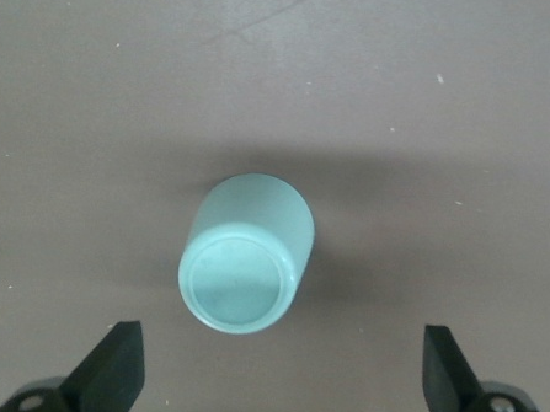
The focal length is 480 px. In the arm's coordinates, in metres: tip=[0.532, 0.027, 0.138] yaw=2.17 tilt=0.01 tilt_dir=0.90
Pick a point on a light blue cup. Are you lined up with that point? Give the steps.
Light blue cup: pixel (249, 246)
Where the gripper would land: (294, 272)
Offset right in the image ≈ -0.021 m
Offset up in the image ≈ 0.014 m
Image right, in the arm's axes = (cos(yaw), sin(yaw)) = (cos(2.17), sin(2.17)) = (-0.564, 0.826)
Image up, in the arm's axes = (-sin(yaw), cos(yaw)) = (-0.826, -0.564)
Move = offset right · image right + offset up · image up = -0.021 · (-0.564, 0.826) + 0.014 · (-0.826, -0.564) = (0.000, -0.025) m
Goal = tip + move = (0.532, 0.027) + (0.000, -0.025) = (0.532, 0.002) m
Distance to move = √(0.000² + (-0.025)²) = 0.025 m
Lined up (within 0.02 m)? 0.025 ≥ 0.02, so no
